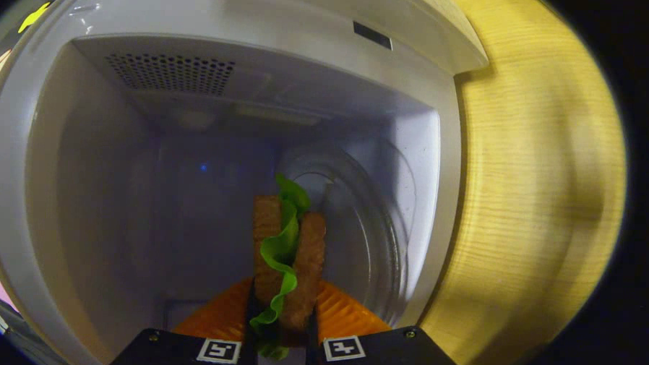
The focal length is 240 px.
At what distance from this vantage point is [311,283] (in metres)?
0.099

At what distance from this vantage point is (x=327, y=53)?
0.077 meters

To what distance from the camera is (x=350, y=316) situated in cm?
8.4

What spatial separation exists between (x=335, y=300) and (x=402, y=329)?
0.135 ft

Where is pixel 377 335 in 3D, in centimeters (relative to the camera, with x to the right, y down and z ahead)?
(2.4, 6.3, 6.7)

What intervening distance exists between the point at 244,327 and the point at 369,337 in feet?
0.161

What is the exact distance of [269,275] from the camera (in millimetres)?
100

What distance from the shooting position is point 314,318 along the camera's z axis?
83 mm

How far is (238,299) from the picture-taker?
0.306 ft

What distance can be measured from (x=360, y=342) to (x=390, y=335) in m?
0.012

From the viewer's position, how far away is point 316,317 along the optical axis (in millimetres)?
84

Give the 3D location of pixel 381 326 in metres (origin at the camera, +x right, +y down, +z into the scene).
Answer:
(0.028, 0.068, 0.078)

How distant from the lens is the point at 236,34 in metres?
0.060
